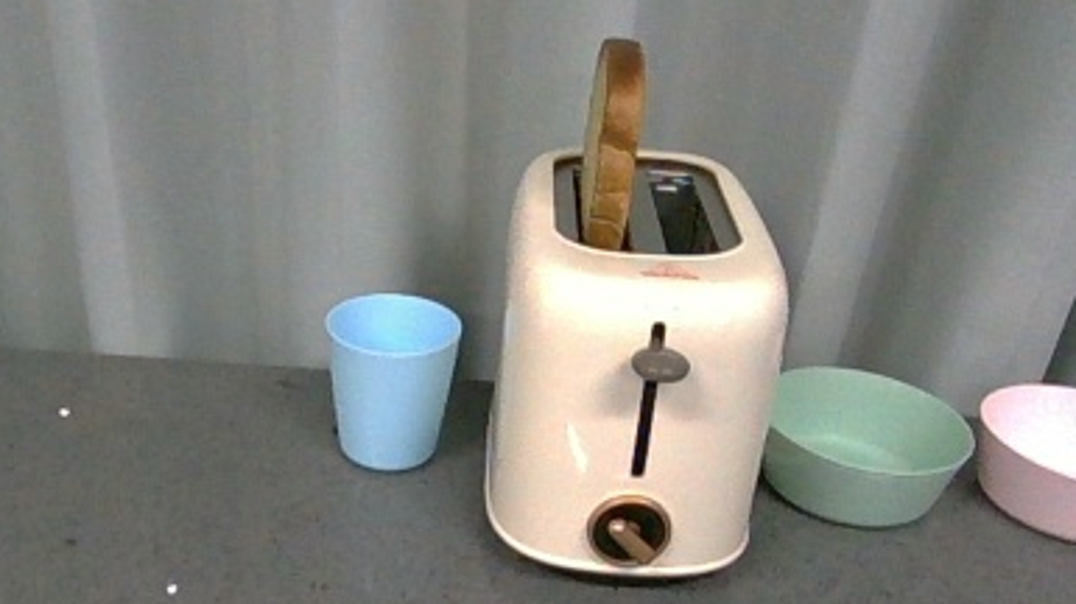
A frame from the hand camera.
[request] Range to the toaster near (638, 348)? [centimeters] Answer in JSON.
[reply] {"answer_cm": 48.9}
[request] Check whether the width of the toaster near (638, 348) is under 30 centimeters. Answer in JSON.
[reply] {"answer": true}
